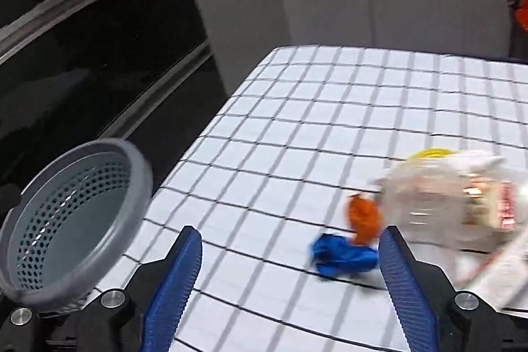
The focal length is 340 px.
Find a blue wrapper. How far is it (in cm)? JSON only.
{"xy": [339, 255], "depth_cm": 24.0}
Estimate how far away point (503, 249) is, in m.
0.180
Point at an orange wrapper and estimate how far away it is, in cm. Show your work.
Location: (364, 214)
Edges: (348, 223), (381, 214)
Size in the image = sqrt((381 - 348)^2 + (223 - 214)^2) = 34 px
True size: about 2.9 cm
Distance from the camera = focal length * true size / size in the image = 340 * 2.9 / 34 = 29.0 cm
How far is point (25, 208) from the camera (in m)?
0.389
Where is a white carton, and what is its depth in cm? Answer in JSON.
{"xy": [519, 264], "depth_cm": 16.8}
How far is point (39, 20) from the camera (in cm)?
42.7
